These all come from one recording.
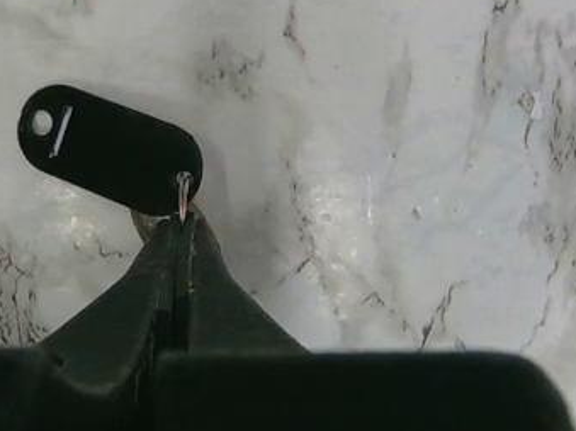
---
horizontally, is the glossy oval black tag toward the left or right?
left

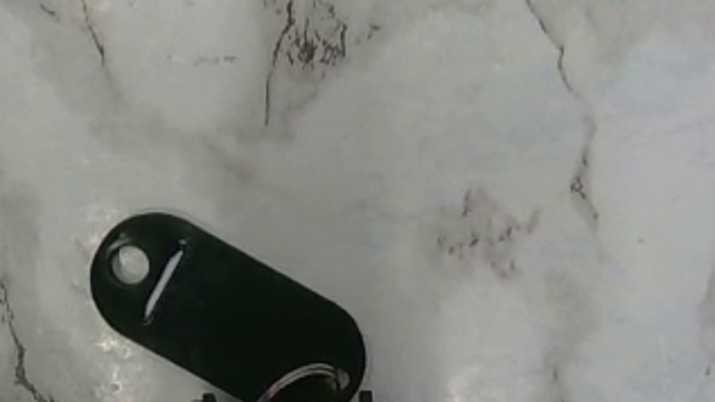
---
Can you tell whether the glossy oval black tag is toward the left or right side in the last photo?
left

